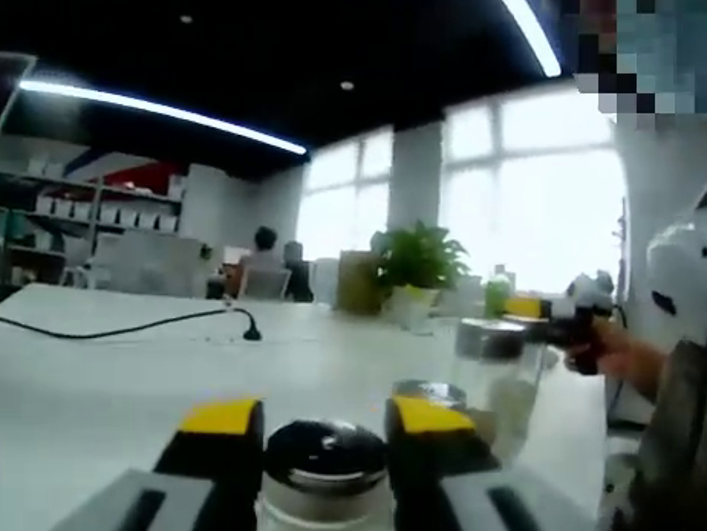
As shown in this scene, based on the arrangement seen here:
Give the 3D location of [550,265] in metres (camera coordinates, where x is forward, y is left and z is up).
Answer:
(2.174, -1.550, -0.006)

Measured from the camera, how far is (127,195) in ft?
12.767

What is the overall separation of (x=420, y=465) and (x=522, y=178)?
2.839m

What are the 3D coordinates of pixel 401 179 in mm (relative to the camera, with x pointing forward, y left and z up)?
(3278, -518, 901)

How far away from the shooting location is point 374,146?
367.8cm

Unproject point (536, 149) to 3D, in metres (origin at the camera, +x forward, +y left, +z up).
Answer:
(2.298, -1.592, 0.979)

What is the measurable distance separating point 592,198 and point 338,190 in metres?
2.983

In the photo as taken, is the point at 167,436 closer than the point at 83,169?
Yes

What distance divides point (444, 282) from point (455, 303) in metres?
0.356

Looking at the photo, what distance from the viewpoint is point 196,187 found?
187.40 inches

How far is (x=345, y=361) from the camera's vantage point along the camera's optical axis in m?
0.542

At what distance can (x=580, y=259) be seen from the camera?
1989mm

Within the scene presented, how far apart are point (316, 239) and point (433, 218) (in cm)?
180.9

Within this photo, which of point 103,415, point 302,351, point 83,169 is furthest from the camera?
point 83,169

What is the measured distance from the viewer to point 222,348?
502 mm

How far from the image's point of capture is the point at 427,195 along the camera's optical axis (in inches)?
119.10

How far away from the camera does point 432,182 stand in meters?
3.003

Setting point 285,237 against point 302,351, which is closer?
point 302,351

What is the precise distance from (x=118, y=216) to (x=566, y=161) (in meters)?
5.492

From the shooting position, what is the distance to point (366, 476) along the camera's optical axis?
0.292 feet

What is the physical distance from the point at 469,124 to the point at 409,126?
2.380 ft

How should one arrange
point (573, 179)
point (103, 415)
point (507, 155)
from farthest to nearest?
1. point (507, 155)
2. point (573, 179)
3. point (103, 415)
